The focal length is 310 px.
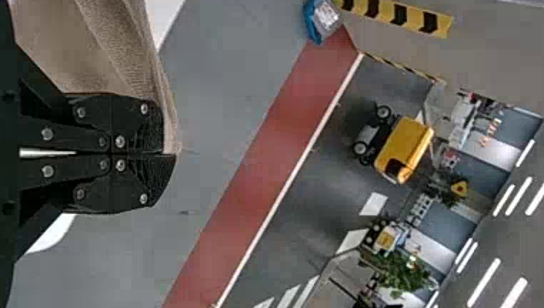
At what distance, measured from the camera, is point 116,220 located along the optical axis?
1628mm

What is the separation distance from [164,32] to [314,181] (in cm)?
317.4

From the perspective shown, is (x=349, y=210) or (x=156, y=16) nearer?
(x=156, y=16)

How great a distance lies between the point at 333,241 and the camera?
18.477 ft

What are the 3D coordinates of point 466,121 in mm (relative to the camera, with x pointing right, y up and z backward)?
(5412, 895, -8460)

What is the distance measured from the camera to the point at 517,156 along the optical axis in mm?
10600

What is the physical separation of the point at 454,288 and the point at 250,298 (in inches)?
324.27

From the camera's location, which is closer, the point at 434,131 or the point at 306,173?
the point at 306,173

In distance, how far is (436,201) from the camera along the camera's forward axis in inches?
504.28

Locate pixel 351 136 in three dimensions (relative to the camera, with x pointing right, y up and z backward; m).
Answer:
(0.982, 0.219, -3.788)

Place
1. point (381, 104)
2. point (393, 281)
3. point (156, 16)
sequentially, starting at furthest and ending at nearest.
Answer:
point (393, 281)
point (381, 104)
point (156, 16)

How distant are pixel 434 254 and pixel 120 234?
1330.3 centimetres

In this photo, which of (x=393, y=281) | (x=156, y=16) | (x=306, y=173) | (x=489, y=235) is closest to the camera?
(x=156, y=16)

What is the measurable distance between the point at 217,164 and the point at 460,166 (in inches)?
496.53

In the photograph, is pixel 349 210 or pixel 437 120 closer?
pixel 349 210

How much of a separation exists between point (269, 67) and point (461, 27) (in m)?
1.139

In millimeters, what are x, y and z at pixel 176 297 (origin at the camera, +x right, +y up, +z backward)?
(-754, -1133, -2460)

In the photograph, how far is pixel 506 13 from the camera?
5.224ft

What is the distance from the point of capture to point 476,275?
778.1cm

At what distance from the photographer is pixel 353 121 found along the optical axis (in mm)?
3588

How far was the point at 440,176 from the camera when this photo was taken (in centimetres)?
1247.4

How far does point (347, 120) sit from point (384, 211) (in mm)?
5749

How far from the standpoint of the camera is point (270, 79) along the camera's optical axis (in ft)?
6.702
